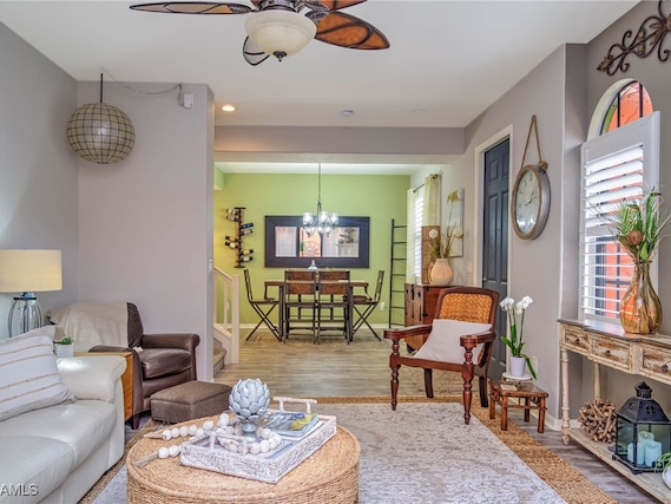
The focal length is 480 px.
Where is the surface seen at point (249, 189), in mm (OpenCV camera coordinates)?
(-1521, -1104, 8533)

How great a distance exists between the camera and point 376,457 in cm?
283

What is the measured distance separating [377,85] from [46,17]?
8.19 ft

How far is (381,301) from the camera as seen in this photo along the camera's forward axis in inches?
342

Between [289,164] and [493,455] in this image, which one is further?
[289,164]

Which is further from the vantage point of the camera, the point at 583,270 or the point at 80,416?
the point at 583,270

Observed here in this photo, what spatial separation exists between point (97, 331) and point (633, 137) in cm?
385

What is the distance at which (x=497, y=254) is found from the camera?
475cm

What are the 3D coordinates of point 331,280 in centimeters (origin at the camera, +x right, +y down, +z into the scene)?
(-5, 42, 723)

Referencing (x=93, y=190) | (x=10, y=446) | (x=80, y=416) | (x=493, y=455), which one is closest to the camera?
(x=10, y=446)

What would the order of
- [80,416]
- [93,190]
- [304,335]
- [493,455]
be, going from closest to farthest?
[80,416] < [493,455] < [93,190] < [304,335]

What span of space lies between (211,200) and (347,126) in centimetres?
194

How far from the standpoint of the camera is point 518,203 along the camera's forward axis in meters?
4.03

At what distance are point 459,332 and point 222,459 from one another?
8.59 ft

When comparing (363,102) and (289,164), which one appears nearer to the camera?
(363,102)

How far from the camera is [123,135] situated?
3.91 meters

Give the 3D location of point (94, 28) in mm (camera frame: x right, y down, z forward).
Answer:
(-1582, -1466, 3174)

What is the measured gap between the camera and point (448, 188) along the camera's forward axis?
6365mm

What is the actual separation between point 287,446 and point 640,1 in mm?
3059

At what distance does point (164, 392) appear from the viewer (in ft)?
10.6

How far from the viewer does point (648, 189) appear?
266 cm

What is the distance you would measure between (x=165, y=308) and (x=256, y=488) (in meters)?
2.91

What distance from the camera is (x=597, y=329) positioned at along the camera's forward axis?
2.70 meters
